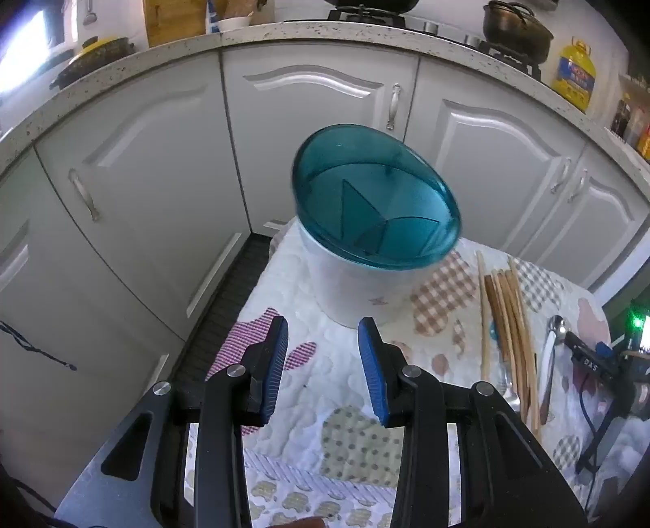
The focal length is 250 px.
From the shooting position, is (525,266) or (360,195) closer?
(360,195)

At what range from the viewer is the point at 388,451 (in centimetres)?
15.8

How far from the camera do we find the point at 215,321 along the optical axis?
726 mm

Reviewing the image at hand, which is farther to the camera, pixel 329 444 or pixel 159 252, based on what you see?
pixel 159 252

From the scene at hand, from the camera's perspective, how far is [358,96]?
433 mm

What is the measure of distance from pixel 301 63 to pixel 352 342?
533mm

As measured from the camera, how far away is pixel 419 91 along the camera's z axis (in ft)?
1.258

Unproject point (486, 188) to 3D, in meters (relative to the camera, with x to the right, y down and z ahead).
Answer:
(0.401, -0.187, 0.491)

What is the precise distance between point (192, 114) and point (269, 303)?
479 millimetres

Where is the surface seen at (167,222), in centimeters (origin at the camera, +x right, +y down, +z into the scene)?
(-34.6, -9.7, 48.1)

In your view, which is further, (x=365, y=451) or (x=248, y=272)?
(x=248, y=272)

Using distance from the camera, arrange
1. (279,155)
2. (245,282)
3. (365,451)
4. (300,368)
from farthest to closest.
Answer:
(245,282) > (279,155) > (300,368) > (365,451)

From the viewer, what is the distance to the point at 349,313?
200 mm

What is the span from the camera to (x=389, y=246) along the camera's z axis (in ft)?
0.607

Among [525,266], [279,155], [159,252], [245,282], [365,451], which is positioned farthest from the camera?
[245,282]

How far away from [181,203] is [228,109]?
277mm

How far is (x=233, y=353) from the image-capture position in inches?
8.22

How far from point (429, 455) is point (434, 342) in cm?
19.6

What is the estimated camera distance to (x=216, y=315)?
2.429 ft

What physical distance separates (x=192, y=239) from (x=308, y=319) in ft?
1.624

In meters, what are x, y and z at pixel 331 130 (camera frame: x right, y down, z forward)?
(0.007, -0.103, 0.171)

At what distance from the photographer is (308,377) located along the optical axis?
0.654 feet

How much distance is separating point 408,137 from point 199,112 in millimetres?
477
